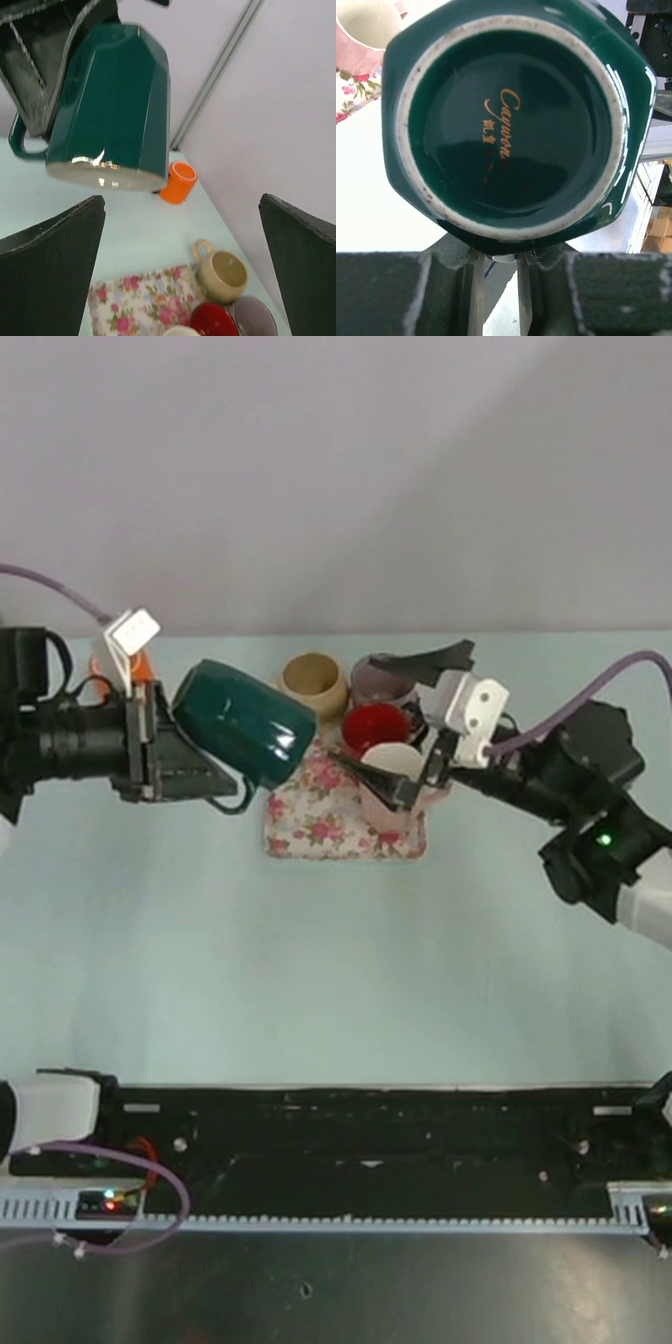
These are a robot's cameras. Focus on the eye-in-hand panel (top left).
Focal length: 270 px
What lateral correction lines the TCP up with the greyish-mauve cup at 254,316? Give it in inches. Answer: Right: 5.1 inches
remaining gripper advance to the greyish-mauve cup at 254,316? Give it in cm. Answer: 2.3 centimetres
